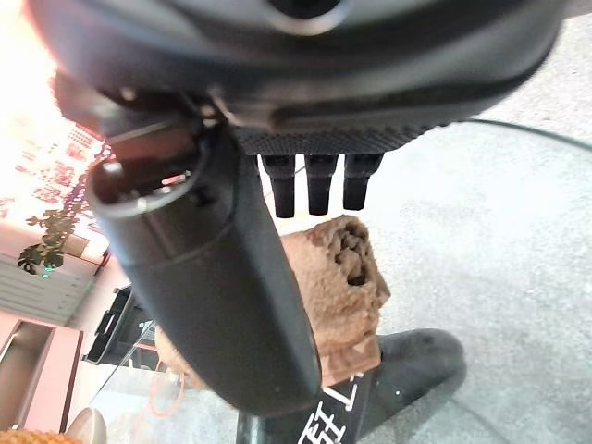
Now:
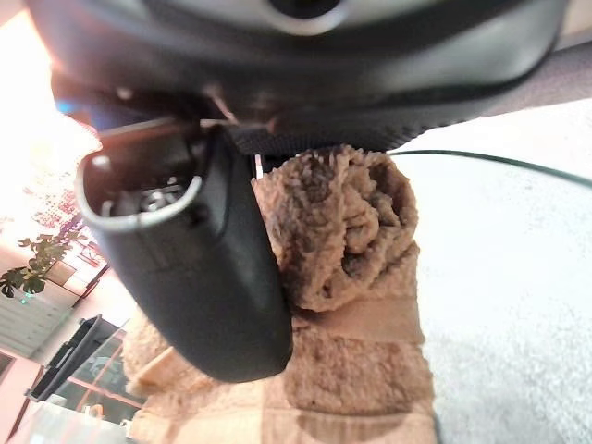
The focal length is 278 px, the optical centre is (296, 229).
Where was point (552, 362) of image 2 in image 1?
[566, 287]
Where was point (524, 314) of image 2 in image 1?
[540, 246]
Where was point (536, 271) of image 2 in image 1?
[553, 204]
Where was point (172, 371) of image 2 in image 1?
hidden
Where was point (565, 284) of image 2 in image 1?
[580, 215]
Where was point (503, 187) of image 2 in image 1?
[520, 118]
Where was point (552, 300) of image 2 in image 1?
[567, 231]
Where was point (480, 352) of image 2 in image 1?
[497, 284]
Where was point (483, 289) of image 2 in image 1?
[499, 225]
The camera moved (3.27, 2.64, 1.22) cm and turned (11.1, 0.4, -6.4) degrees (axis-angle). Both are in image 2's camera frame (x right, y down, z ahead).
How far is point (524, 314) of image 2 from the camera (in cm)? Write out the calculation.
Same point in image 1: (540, 246)
Lens distortion: small
With the camera's turn undone = (540, 246) rotated by (-11.1, -0.4, 6.4) degrees = (540, 329)
Parallax in x = 540 - 524 = 16 px
Pixels from centre = 540 - 296 = 244 px
Depth = (focal length * move right - pixels from centre * move ahead) / parallax = (278 * 3.27 - 244 * 1.22) / 16 = (909.06 - 297.68) / 16 = 611.38 / 16 = 38.2 cm
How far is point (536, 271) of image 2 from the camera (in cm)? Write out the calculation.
Same point in image 1: (553, 204)
Lens distortion: small
With the camera's turn undone = (553, 204) rotated by (-11.1, -0.4, 6.4) degrees = (550, 287)
Parallax in y = 287 - 271 = 16 px
Pixels from centre = 287 - 229 = 58 px
Depth = (focal length * move down - pixels from centre * move ahead) / parallax = (278 * 2.64 - 58 * 1.22) / 16 = (733.92 - 70.76) / 16 = 663.16 / 16 = 41.4 cm
